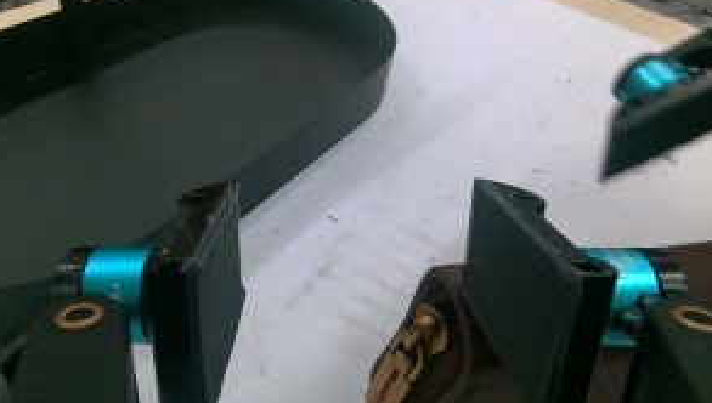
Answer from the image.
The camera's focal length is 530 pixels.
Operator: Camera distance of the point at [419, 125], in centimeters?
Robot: 29.8 cm.
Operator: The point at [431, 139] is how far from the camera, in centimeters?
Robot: 29.0 cm.
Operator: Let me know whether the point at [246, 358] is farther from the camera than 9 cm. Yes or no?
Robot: Yes.
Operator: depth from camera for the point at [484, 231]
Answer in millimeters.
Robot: 103 mm.
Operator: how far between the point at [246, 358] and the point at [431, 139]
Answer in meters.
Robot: 0.161 m.
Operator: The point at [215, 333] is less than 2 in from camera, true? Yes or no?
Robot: No.
